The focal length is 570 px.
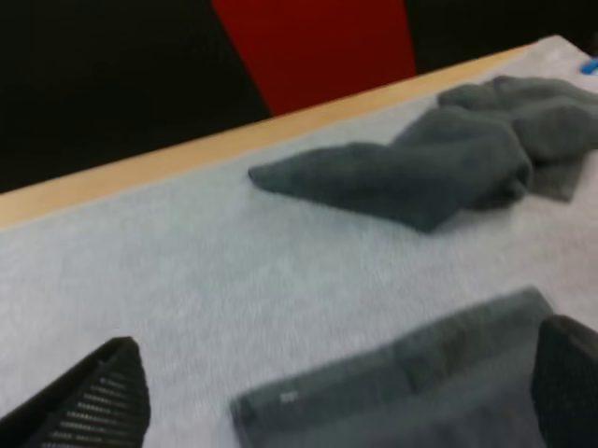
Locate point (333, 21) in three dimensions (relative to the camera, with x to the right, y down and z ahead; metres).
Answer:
(0.034, -0.331, 0.886)

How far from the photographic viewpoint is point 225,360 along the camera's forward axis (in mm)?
424

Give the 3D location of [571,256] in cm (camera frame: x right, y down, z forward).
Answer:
(22.6, 1.9, 49.7)

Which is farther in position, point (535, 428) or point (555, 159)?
point (555, 159)

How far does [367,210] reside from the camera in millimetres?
512

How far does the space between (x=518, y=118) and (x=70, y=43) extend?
0.541 m

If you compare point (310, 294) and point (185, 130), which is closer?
point (310, 294)

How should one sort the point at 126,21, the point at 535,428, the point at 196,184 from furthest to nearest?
the point at 126,21 → the point at 196,184 → the point at 535,428

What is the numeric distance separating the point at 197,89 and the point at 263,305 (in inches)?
19.79

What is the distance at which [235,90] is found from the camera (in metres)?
0.889

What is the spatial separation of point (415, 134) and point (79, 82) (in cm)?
46.6

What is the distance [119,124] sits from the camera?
0.825 metres

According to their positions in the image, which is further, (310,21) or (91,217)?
(310,21)

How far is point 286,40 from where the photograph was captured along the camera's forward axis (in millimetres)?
871

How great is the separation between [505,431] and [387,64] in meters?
0.742

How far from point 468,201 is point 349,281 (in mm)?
129

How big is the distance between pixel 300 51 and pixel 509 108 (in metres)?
0.421

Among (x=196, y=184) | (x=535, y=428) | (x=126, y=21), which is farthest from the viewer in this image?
(x=126, y=21)

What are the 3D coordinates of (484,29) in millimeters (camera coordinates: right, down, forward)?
(317, -374, 1047)

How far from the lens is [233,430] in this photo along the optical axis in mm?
391

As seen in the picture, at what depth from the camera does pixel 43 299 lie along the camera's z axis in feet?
1.486

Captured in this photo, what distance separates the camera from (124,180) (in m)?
0.537

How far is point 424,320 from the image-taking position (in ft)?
1.476
